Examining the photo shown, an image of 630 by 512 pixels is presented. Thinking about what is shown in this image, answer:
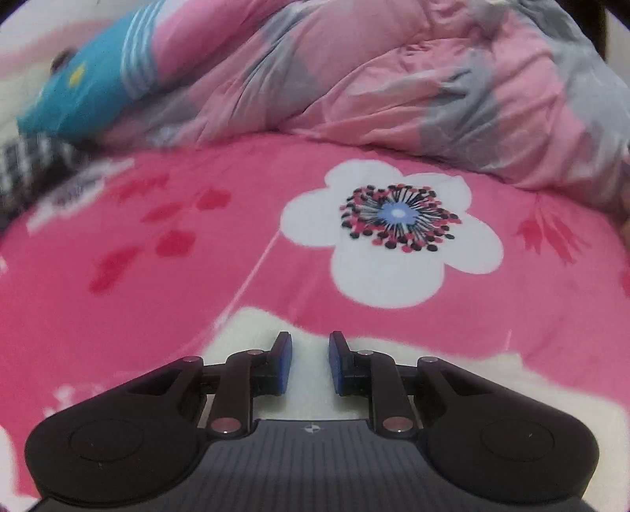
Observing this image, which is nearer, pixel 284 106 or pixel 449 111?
pixel 449 111

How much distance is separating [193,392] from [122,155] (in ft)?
2.12

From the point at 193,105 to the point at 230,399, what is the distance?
54.5 centimetres

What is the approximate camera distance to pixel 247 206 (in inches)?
12.61

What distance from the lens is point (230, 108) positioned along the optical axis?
0.42 m

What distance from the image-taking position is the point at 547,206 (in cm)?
30.5

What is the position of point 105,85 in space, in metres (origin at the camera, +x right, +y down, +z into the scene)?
(-0.405, -0.363, 0.382)

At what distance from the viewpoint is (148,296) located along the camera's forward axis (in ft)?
0.72

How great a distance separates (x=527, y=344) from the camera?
0.544 ft

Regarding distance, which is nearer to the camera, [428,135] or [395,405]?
[395,405]

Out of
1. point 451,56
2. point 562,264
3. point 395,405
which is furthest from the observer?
point 451,56

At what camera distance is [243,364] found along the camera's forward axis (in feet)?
0.29

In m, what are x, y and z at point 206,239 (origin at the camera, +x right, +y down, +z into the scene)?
(-0.104, -0.031, 0.279)

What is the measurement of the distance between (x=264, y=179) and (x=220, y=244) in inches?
5.25

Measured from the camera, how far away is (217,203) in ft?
1.08

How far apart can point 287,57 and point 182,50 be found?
0.681 ft

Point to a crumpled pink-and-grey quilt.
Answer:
[393,79]

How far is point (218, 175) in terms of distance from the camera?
382 mm
